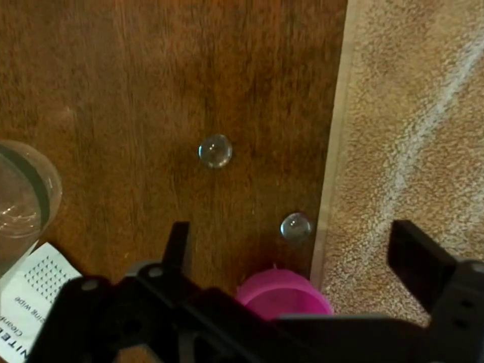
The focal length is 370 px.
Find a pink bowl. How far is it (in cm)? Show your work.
Pixel: (277, 281)
Opposite edges: (235, 295), (315, 288)
Size in pixels = sqrt((315 - 235)**2 + (295 - 288)**2) = 80 px
Real size ~ 4.6 cm
Distance = focal length * real size / size in pixels = 370 * 4.6 / 80 = 21.3 cm
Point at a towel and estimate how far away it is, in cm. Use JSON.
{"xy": [401, 126], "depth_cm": 20.8}
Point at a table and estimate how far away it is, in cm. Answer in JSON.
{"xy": [124, 91], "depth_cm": 20.3}
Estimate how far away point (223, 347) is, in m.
0.081
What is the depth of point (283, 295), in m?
0.231
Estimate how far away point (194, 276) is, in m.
0.234
